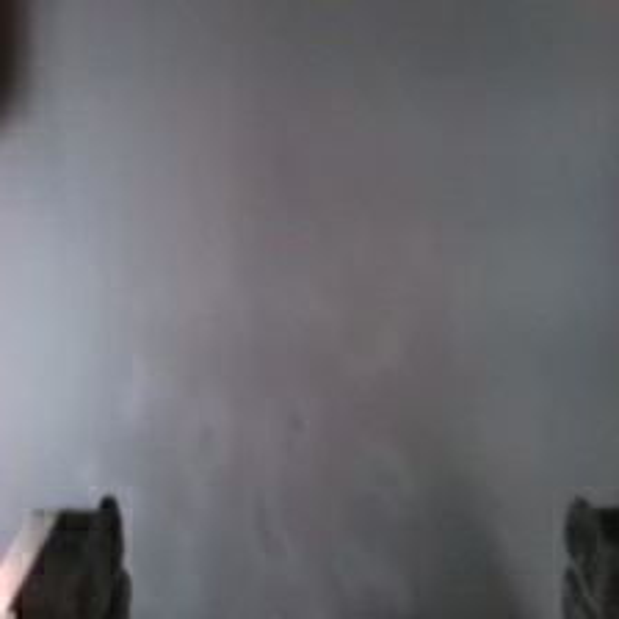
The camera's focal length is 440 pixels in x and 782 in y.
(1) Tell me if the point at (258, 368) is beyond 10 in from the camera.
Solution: Nope.
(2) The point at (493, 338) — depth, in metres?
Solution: Around 0.186 m.
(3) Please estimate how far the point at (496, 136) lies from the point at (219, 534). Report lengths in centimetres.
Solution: Around 15.2 cm.
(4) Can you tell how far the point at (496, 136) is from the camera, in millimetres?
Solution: Around 174 mm.
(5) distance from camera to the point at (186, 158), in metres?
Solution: Around 0.174 m.
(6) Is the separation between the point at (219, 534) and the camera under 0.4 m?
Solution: Yep.
